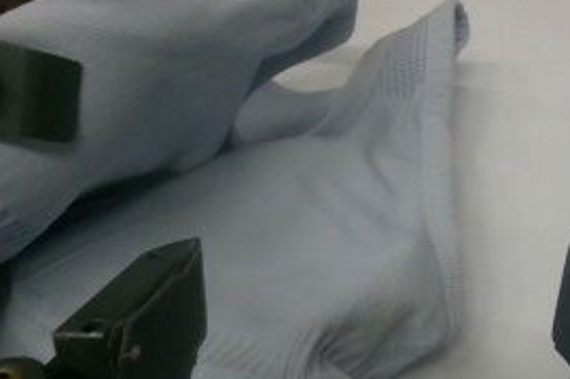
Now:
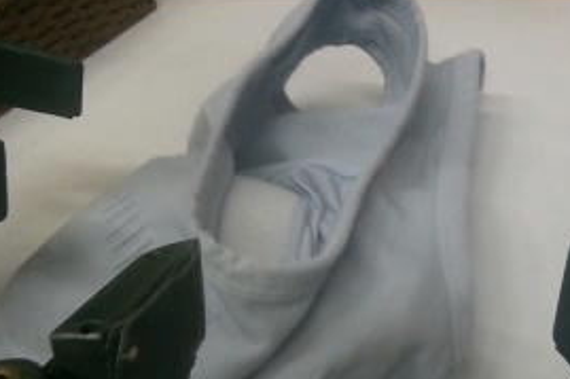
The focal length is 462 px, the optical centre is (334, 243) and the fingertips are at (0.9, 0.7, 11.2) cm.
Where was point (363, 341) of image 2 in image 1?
[357, 304]
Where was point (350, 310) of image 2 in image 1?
[344, 275]
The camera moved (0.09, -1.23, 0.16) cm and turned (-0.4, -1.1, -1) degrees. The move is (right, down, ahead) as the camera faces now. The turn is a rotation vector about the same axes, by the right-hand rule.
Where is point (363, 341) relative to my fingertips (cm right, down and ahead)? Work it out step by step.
Same point in image 1: (357, 304)
Lens distortion: small
Without the rotation = (357, 304) rotated by (0.4, 1.1, 1) degrees = (365, 301)
Parallax in y = 301 − 341 = -40 px
Pixels from centre = 301 − 243 = 58 px
Depth = (focal length × move down − pixels from centre × move ahead) / parallax = (462 × (-1.23) − 58 × 0.16) / (-40) = (-568.26 − 9.28) / (-40) = -577.54 / (-40) = 14.4 cm
Right of the camera = (x − centre x) × depth / focal length = (363 − 334) × 14.4 / 462 = 0.9 cm
Down from the camera = (y − centre y) × depth / focal length = (341 − 243) × 14.4 / 462 = 3.1 cm
From the fingertips = (right, down, depth) − fingertips = (0.9, 3.1, 14.4) − (0.9, 0.7, 11.2) = (0.0, 2.4, 3.2) cm
If I closed now, would that point be between the fingertips? no
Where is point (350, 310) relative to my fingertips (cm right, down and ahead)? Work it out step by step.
Same point in image 1: (344, 275)
Lens distortion: small
Without the rotation = (344, 275) rotated by (0.4, 1.1, 1) degrees = (352, 272)
Parallax in y = 272 − 310 = -38 px
Pixels from centre = 272 − 243 = 29 px
Depth = (focal length × move down − pixels from centre × move ahead) / parallax = (462 × (-1.23) − 29 × 0.16) / (-38) = (-568.26 − 4.64) / (-38) = -572.9 / (-38) = 15.1 cm
Right of the camera = (x − centre x) × depth / focal length = (350 − 334) × 15.1 / 462 = 0.5 cm
Down from the camera = (y − centre y) × depth / focal length = (310 − 243) × 15.1 / 462 = 2.2 cm
From the fingertips = (right, down, depth) − fingertips = (0.5, 2.2, 15.1) − (0.9, 0.7, 11.2) = (-0.4, 1.5, 3.9) cm
If I closed now, would that point be between the fingertips? no
